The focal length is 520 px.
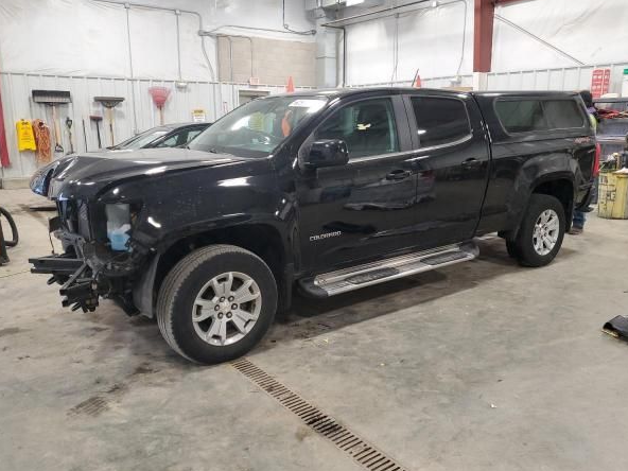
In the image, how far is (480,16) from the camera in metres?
11.4

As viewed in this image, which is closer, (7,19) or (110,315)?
(110,315)

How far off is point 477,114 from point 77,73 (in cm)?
1057

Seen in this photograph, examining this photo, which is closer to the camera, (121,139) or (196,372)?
(196,372)

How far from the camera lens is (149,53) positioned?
43.1ft

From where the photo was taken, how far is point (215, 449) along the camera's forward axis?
2515mm

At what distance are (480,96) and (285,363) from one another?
9.75 feet

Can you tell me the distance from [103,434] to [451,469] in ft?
5.66

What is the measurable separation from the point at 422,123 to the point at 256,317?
2051 millimetres

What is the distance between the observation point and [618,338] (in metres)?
3.70

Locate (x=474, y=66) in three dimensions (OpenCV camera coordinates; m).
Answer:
(3.63, -3.82, 11.73)

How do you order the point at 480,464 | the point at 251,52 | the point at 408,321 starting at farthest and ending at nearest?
the point at 251,52, the point at 408,321, the point at 480,464

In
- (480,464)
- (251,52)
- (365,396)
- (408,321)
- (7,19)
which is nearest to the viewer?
(480,464)

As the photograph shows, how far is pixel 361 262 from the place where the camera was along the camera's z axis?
4.00 meters

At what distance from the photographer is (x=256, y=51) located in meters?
14.8

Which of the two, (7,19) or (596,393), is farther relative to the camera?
(7,19)

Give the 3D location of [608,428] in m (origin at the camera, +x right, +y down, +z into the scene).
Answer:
(1.51, 0.99, 2.65)

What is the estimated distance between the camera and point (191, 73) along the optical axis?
45.4ft

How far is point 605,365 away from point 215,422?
2.47 metres

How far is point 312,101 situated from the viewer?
3862mm

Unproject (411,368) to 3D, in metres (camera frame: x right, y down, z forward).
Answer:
(0.62, 0.85, 3.30)

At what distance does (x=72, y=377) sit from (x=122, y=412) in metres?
0.62

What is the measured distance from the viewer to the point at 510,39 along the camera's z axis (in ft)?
37.9
